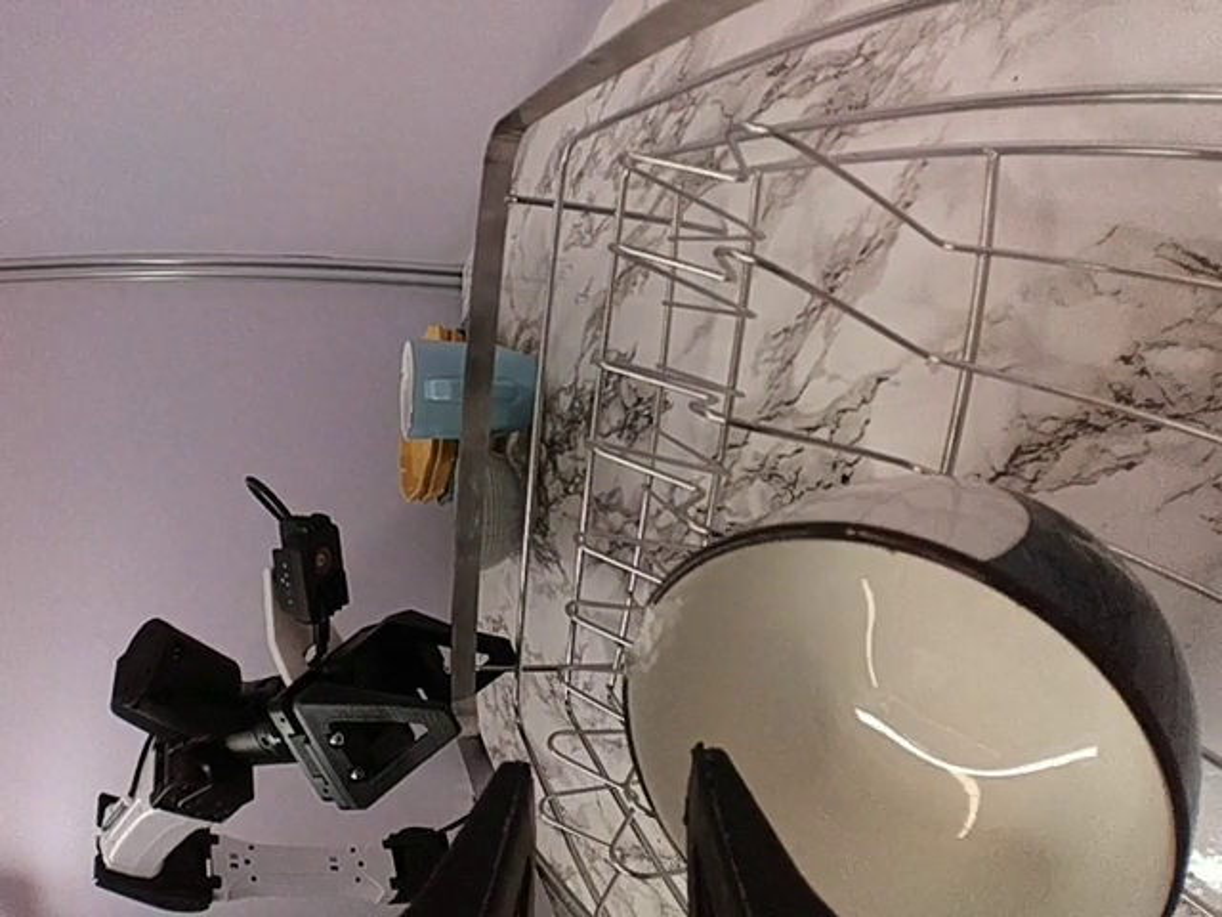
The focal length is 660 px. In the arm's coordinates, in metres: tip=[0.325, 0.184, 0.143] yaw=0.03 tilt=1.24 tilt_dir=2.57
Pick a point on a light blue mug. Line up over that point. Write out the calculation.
Light blue mug: pixel (434, 363)
Where the gripper would land: (1052, 657)
Error right in the image ~ -0.407 m
Error up in the image ~ 0.165 m
Image right, in the arm's axes = (cos(yaw), sin(yaw)) = (cos(0.03), sin(0.03)) = (1.000, 0.030)
Image up, in the arm's axes = (-sin(yaw), cos(yaw)) = (-0.030, 1.000)
Move = error right * image right + error up * image up = -0.407 * (1.000, 0.030) + 0.165 * (-0.030, 1.000) = (-0.412, 0.153) m
Target = tip + move = (0.325, 0.184) + (-0.412, 0.153) = (-0.087, 0.337) m
Length of the move = sqrt((-0.412)**2 + 0.153**2) = 0.439 m
Lined up before moving (within 0.02 m)? 0.439 >= 0.02, so no
